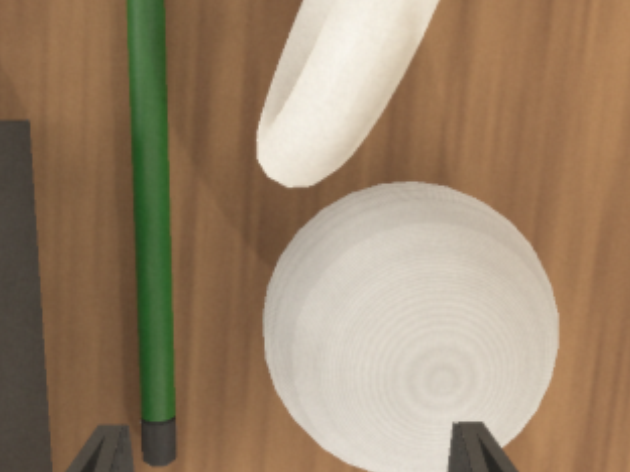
The ball near (x=408, y=325) has a depth from the camera of 0.13 meters.
The pen near (x=152, y=210) has a depth from the camera of 0.17 meters.
The point at (x=5, y=297) has a depth from the camera of 0.15 meters.
The point at (x=128, y=178) has a depth from the camera of 0.18 meters.
